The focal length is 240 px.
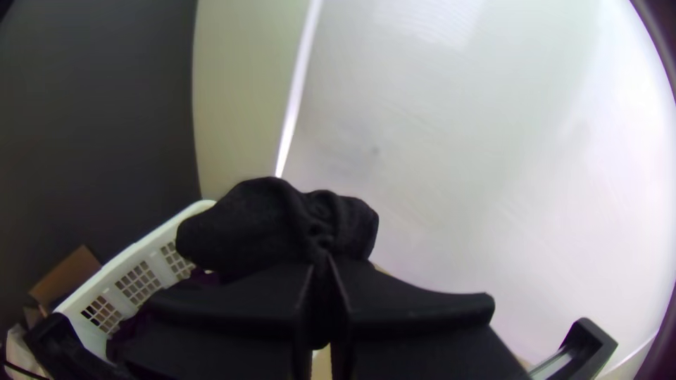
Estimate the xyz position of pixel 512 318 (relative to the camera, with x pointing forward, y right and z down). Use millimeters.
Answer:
(492, 581, 377)

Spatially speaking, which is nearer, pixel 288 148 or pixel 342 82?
pixel 342 82

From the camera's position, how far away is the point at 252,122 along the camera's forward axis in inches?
29.63

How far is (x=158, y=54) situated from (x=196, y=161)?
0.621 m

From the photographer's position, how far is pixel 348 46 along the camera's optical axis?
0.453 metres

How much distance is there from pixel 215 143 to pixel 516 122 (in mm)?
1025

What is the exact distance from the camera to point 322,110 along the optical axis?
57.5 cm

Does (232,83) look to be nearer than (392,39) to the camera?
No

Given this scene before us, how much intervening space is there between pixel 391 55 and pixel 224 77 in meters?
0.582

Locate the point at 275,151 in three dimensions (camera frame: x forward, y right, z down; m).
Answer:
(0.748, -0.143, -0.135)

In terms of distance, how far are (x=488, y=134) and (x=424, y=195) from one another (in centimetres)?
20.5

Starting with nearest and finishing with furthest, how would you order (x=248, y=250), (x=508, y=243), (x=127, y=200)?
(x=248, y=250) < (x=508, y=243) < (x=127, y=200)

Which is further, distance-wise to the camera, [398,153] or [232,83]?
[232,83]

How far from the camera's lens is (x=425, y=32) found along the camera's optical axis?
1.154 feet

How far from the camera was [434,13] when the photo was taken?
32.1 centimetres

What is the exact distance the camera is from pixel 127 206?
0.895 m

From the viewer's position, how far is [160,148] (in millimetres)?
910

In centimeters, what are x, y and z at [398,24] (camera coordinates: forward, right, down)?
(37.1, 15.0, -33.2)

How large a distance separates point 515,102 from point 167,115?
3.797 feet

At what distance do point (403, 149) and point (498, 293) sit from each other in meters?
0.481

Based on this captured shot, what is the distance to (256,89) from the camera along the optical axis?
669mm

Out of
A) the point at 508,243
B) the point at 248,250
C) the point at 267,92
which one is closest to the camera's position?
the point at 248,250

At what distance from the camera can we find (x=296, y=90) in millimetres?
590
